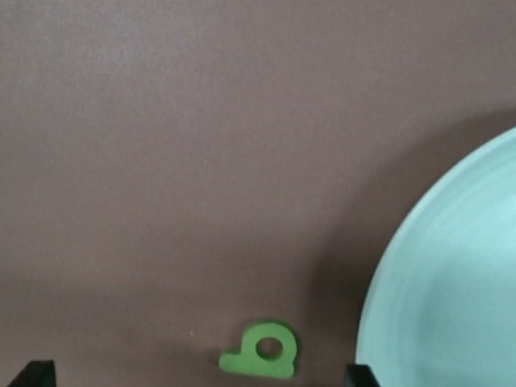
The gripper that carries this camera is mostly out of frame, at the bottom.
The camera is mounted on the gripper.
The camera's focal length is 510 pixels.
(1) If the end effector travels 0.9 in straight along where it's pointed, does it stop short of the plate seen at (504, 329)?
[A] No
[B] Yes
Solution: B
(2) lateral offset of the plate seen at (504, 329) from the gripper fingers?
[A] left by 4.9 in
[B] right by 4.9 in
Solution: B
